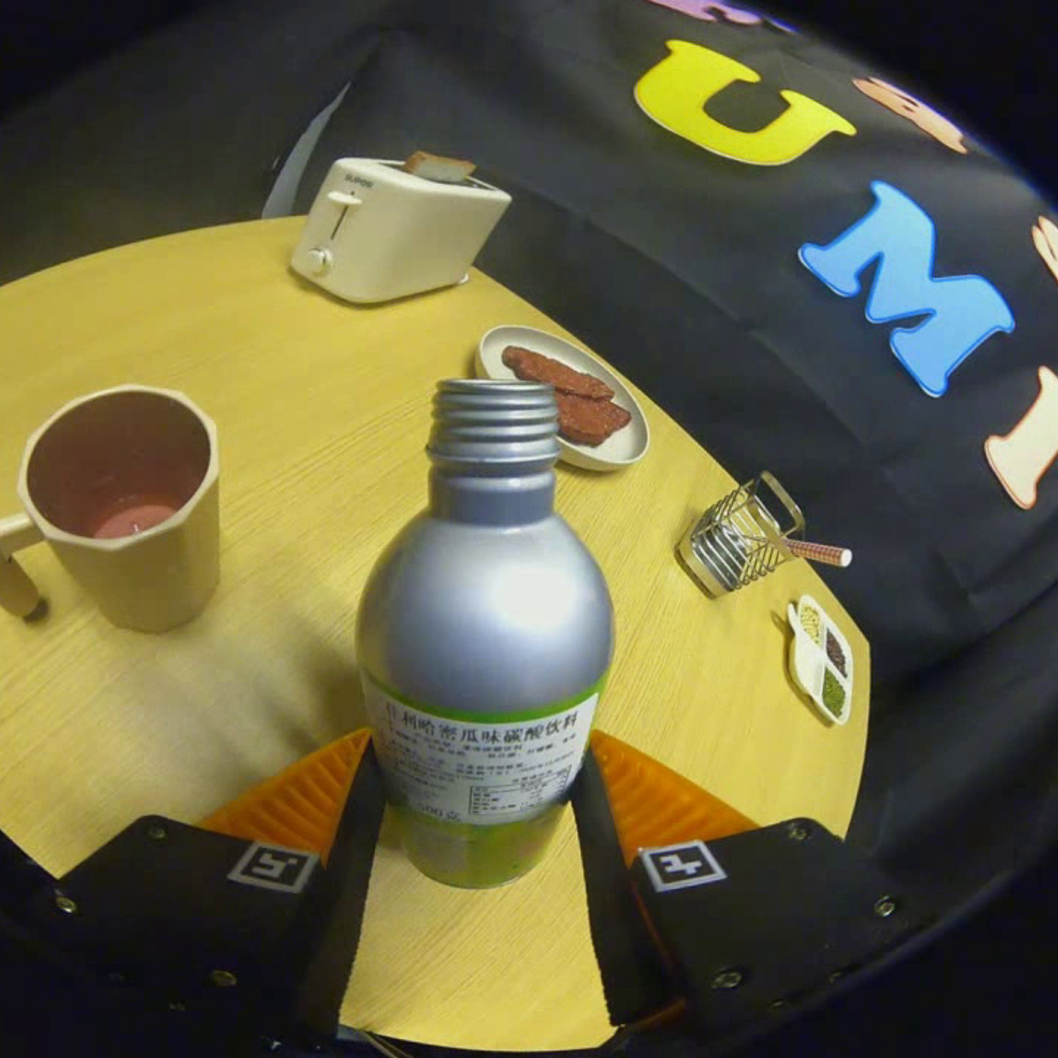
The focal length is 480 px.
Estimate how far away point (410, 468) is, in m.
0.33
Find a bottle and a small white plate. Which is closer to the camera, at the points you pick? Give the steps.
Bottle: pixel (482, 619), depth ≈ 8.8 cm
Small white plate: pixel (600, 457), depth ≈ 38.9 cm
Depths: 8.8 < 38.9
Closer to the camera: bottle
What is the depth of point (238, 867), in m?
0.06
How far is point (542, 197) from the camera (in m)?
0.54
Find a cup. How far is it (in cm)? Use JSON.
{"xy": [116, 482], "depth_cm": 18.6}
